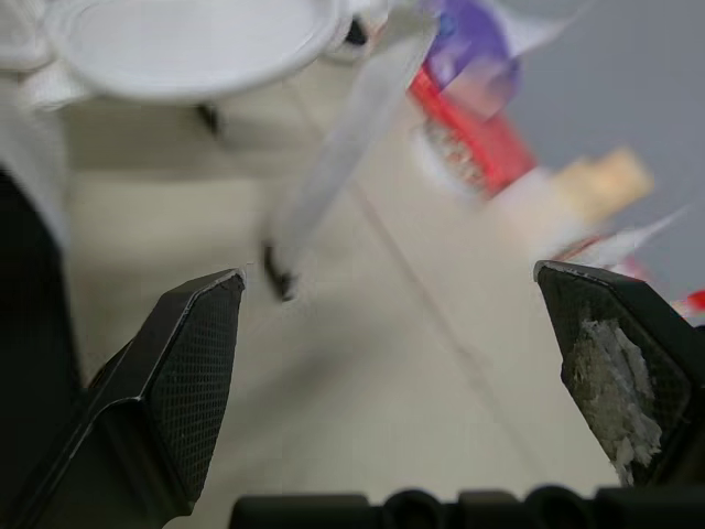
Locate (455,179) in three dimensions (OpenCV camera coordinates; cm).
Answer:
(10.6, -9.1, 44.9)

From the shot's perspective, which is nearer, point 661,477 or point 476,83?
point 661,477

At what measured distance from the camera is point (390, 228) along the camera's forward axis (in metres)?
0.316

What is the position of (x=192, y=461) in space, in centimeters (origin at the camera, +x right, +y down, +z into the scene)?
(-2.6, 3.1, 6.9)

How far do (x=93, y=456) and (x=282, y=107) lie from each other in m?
0.279

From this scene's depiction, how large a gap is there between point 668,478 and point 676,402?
0.037 ft

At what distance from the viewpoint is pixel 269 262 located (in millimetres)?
211

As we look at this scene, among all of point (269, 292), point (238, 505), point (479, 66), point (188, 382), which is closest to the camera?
point (238, 505)

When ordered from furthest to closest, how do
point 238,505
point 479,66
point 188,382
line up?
point 479,66, point 188,382, point 238,505

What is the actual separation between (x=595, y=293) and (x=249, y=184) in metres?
0.192

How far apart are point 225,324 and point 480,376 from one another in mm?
243

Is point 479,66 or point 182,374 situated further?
point 479,66

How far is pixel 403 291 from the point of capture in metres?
0.287

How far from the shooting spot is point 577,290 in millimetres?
84

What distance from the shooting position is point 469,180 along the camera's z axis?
47.3cm

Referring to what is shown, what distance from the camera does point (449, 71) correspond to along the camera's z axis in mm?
458

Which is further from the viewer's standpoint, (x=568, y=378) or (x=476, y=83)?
(x=476, y=83)

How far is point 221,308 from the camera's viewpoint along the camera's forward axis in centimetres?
8.8

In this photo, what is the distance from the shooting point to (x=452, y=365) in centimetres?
28.0

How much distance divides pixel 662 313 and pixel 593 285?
0.013 metres

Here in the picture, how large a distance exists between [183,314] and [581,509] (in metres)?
0.063

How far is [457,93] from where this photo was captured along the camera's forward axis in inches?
18.38

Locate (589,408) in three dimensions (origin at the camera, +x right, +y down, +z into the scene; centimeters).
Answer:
(4.3, 2.6, 7.7)
